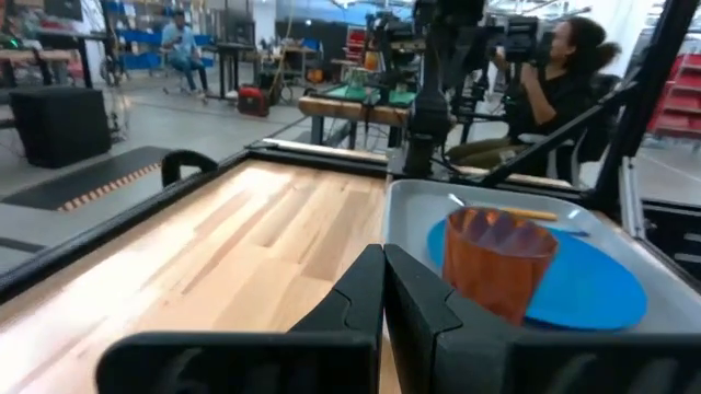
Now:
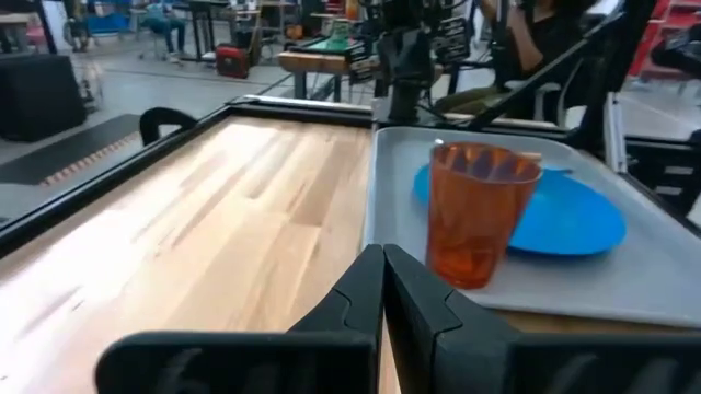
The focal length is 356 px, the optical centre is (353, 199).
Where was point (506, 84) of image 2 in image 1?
[519, 137]
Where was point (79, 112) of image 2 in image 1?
[105, 141]
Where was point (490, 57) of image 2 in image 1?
[503, 111]
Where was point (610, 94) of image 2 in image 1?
[626, 158]
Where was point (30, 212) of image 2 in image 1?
[48, 250]
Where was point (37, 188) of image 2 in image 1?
[55, 214]
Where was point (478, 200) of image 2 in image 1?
[493, 272]
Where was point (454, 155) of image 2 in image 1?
[469, 221]
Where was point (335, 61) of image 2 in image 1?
[352, 108]
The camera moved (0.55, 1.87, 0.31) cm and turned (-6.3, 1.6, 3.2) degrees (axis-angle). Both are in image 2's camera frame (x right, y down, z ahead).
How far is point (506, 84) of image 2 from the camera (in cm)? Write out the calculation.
Match in image 1: (519, 137)
Lens distortion: small
Without the rotation = (519, 137) rotated by (6.3, -1.6, -3.2) degrees = (506, 88)
Parallax in y = 88 - 84 = 4 px, too small to triangulate
Depth ≈ 198.1 cm
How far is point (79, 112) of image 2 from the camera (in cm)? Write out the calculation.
Match in image 1: (105, 141)
Lens distortion: small
Without the rotation = (105, 141) rotated by (6.3, -1.6, -3.2) degrees = (80, 113)
Parallax in x = 80 - 79 = 1 px, too small to triangulate
Depth ≈ 303.2 cm
